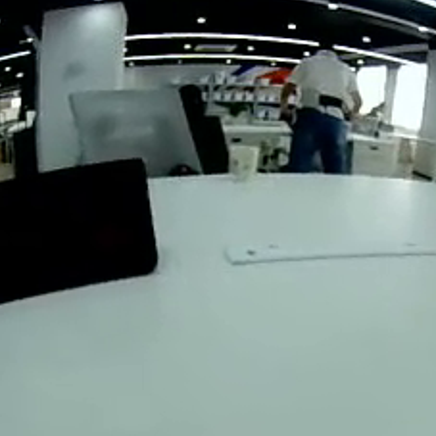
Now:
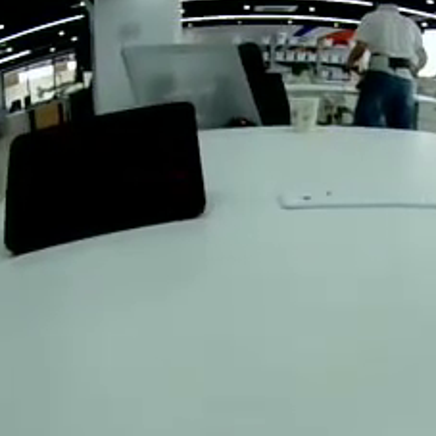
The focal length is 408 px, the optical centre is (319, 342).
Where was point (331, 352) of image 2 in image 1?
[286, 402]
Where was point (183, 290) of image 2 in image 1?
[145, 348]
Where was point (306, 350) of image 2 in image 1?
[263, 401]
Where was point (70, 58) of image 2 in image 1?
[14, 95]
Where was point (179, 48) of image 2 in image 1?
[124, 93]
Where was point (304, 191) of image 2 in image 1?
[251, 245]
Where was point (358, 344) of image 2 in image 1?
[309, 394]
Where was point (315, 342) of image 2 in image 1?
[271, 394]
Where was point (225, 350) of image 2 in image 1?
[191, 404]
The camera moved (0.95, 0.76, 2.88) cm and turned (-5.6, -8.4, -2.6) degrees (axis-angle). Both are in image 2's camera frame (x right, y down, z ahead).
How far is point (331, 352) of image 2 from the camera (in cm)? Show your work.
In image 1: (286, 402)
Lens distortion: small
Corrected for the turn = (286, 402) rotated by (5.6, 8.4, 2.6) degrees = (344, 361)
Parallax in x = 344 - 331 = 13 px
Pixels from centre = 344 - 319 = 25 px
Depth = (focal length · move right - pixels from centre · move ahead) / parallax = (408 · 0.95 - 25 · 2.88) / 13 = (387.6 - 72) / 13 = 315.6 / 13 = 24.3 cm
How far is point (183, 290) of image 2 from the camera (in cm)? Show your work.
In image 1: (145, 348)
Lens distortion: too large to triangulate
Depth ≈ 29.7 cm
